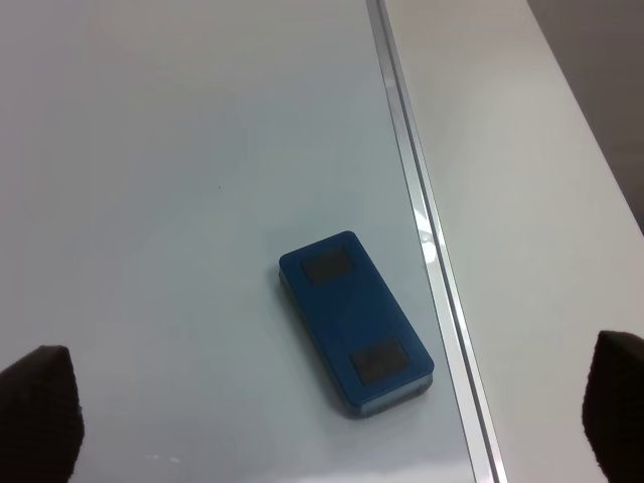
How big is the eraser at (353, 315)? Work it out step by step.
Real span ≈ 11.2 cm
Edges: (315, 243), (398, 400)
Span in the image = sqrt((398 - 315)^2 + (400 - 243)^2) = 178 px
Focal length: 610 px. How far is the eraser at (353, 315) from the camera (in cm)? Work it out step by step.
Depth = focal length * real span / span in the image = 610 * 11.2 / 178 = 38.4 cm
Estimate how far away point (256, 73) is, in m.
0.549
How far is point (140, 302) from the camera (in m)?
0.404
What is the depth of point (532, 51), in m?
0.580
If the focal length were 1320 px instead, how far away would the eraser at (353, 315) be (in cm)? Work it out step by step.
Depth = focal length * real span / span in the image = 1320 * 11.2 / 178 = 83.1 cm
